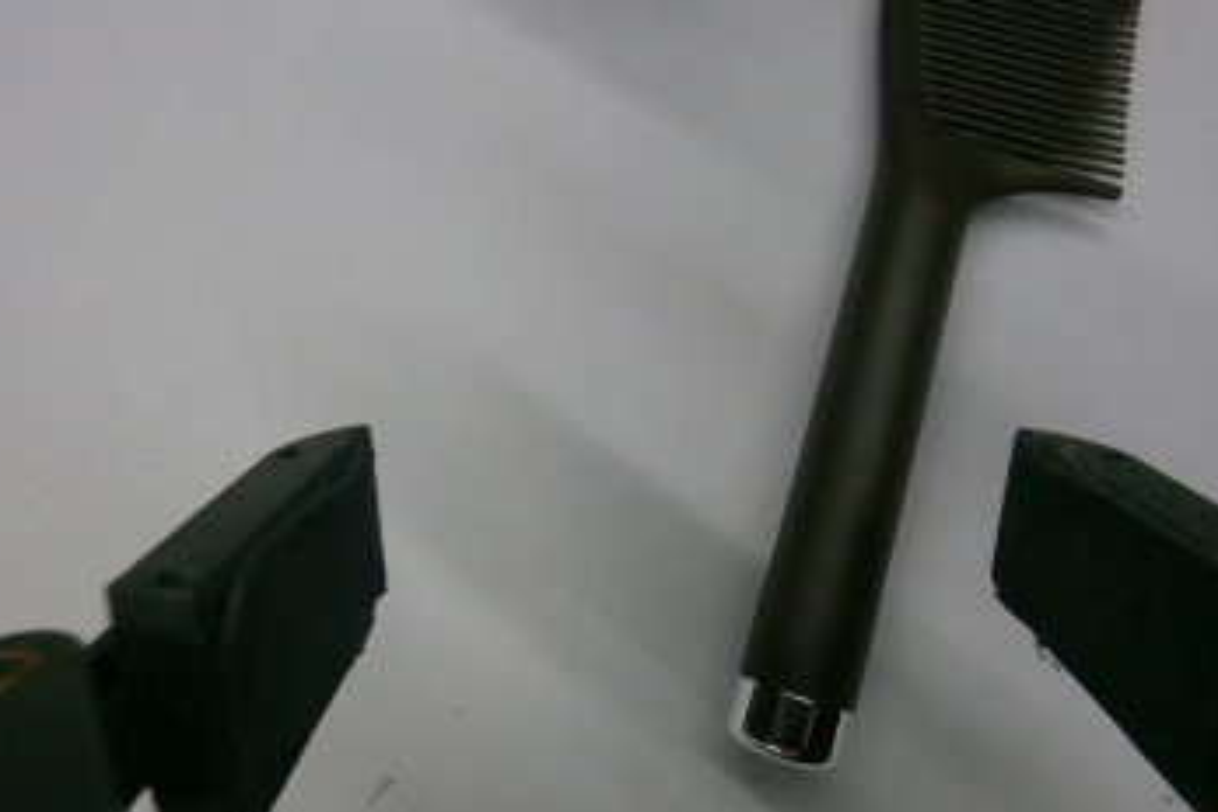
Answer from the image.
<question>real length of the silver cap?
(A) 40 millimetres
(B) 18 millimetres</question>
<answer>(B) 18 millimetres</answer>
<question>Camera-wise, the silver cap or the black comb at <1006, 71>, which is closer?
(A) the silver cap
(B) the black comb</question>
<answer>(A) the silver cap</answer>
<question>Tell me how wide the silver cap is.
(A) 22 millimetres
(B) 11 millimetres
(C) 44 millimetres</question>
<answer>(B) 11 millimetres</answer>
